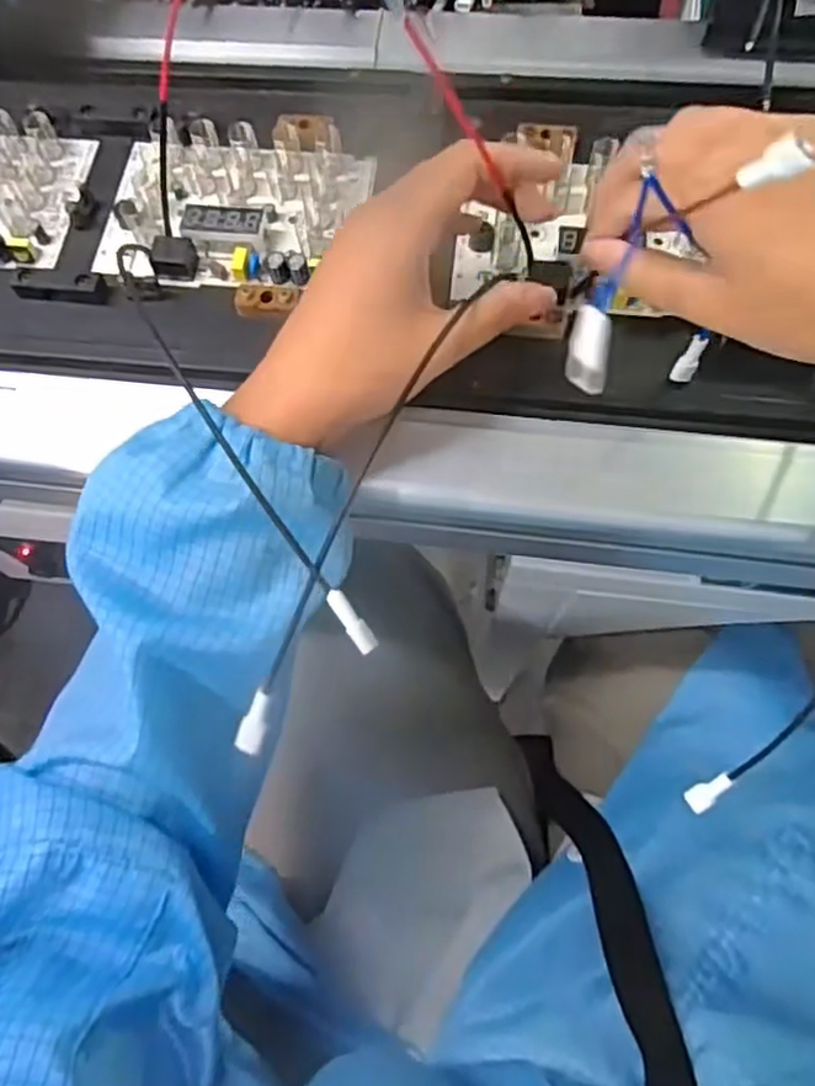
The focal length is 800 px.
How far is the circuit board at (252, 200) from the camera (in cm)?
40.8
